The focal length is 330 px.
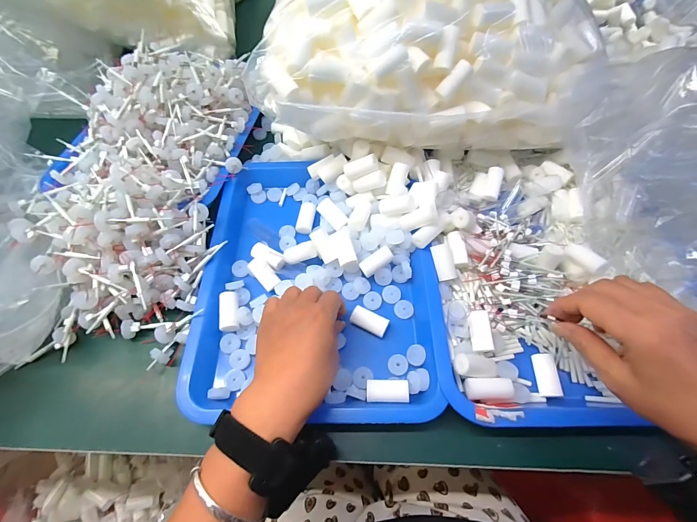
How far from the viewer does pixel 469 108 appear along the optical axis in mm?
368

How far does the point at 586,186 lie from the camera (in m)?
0.373

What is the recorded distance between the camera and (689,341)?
0.214 metres

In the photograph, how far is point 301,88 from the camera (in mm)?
343

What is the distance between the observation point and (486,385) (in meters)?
0.313

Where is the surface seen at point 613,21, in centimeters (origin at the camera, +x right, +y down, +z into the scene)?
(48.1, -43.6, 59.5)

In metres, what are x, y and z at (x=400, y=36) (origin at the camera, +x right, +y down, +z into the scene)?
(0.051, -0.222, 0.324)

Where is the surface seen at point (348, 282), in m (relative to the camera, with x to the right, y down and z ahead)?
(0.000, 0.026, 0.392)

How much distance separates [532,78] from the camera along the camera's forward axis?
1.178 feet

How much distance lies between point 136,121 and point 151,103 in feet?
0.104

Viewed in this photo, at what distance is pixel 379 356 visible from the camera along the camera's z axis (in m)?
0.349

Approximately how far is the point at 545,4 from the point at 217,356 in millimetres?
515

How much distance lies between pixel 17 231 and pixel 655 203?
0.704 metres

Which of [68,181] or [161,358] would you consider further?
[68,181]

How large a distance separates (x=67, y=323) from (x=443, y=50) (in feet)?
1.644

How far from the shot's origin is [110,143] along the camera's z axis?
0.433 metres

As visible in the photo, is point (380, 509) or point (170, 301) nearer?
point (170, 301)

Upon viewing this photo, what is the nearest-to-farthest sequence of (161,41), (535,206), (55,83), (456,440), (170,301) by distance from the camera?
(456,440) → (170,301) → (535,206) → (55,83) → (161,41)

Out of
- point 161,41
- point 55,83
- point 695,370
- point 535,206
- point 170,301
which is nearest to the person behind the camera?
point 695,370

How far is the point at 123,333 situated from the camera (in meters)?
0.359

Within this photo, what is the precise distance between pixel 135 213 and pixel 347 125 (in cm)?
24.8

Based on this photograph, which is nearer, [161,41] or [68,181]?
[68,181]

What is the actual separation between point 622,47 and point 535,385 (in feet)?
1.878
